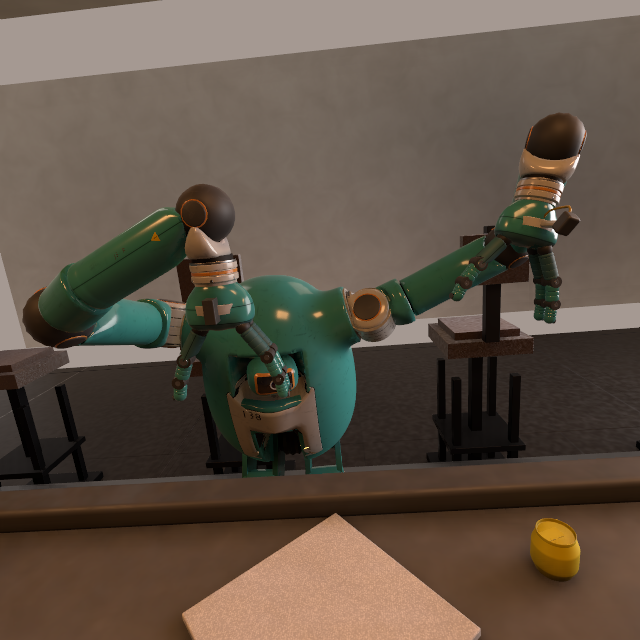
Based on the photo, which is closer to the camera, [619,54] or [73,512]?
[73,512]

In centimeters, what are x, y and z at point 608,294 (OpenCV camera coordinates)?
(381.8, -33.8, 516.0)

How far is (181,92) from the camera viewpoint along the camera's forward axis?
15.586 feet

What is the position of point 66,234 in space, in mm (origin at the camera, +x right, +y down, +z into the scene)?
(-3382, -1141, 5201)

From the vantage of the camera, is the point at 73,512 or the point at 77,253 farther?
the point at 77,253

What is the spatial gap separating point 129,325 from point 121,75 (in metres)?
5.418

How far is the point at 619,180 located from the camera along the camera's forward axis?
482.7cm

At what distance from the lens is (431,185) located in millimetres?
4911

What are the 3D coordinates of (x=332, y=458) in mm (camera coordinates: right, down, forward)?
(74, 818, 2303)

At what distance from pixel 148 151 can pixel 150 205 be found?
65.6cm

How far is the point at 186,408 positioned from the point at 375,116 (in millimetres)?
3976

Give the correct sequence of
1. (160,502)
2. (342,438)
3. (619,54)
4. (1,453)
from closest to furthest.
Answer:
(160,502) < (342,438) < (1,453) < (619,54)

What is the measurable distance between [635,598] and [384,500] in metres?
0.278

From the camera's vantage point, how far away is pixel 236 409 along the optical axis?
88.1 cm

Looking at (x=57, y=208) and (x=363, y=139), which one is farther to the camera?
(x=57, y=208)

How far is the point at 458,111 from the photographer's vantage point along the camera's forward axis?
4703mm

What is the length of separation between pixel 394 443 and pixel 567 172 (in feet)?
6.920

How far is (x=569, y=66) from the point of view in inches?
179.32

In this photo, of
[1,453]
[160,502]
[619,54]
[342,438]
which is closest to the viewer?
[160,502]

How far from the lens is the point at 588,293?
5165 mm

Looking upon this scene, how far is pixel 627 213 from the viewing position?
193.50 inches

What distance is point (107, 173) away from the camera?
5000 mm

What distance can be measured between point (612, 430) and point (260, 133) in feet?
15.130
